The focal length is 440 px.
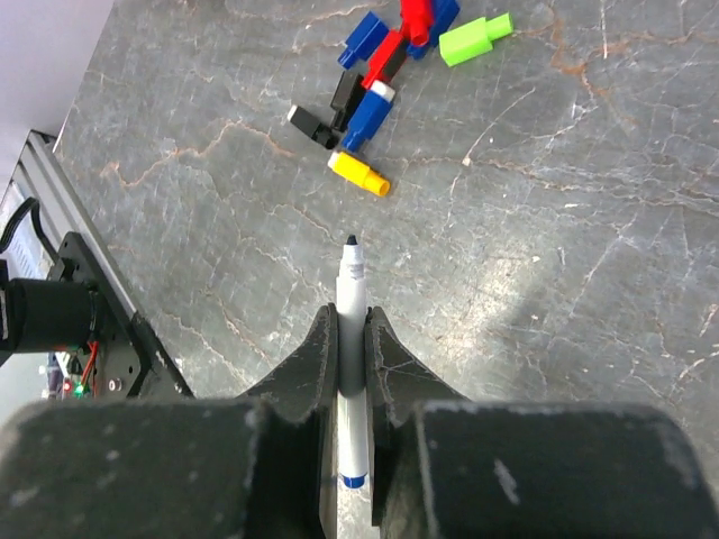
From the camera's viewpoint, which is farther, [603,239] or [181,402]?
[603,239]

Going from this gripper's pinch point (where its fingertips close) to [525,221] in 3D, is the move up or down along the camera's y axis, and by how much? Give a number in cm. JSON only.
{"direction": "up", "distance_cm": 3.9}

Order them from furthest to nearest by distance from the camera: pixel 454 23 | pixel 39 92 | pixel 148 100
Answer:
1. pixel 39 92
2. pixel 148 100
3. pixel 454 23

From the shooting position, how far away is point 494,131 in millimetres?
212

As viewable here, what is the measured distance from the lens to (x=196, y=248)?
1.095ft

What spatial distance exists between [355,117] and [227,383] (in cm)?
19.2

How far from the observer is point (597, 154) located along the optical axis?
0.610 ft

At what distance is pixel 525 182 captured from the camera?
0.662 ft

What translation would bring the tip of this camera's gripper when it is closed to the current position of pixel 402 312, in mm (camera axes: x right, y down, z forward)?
(24, 5, 80)

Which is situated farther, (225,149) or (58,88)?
(58,88)

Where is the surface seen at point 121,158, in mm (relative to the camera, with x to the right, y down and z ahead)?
(-226, -107, 414)

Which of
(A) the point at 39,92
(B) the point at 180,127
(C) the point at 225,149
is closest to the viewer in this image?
(C) the point at 225,149

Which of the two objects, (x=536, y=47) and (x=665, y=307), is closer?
(x=665, y=307)

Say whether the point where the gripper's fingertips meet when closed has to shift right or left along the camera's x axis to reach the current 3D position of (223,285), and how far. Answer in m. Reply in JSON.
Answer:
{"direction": "left", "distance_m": 0.095}

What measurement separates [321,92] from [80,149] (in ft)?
1.102

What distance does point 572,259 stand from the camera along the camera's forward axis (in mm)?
187

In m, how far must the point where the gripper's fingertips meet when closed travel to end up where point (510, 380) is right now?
0.089

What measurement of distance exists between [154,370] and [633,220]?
335 mm

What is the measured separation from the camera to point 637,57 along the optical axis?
0.595 ft

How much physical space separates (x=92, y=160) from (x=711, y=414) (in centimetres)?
52.4

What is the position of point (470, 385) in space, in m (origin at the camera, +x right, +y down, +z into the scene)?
(0.052, 0.054, 0.206)

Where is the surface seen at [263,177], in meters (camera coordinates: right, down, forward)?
(-0.066, -0.064, 0.300)

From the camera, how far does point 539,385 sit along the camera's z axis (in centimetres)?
18.8

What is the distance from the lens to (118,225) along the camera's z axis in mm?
404

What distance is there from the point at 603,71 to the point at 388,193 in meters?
0.114

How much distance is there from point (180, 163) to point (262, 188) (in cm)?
10.5

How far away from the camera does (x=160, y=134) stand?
0.381m
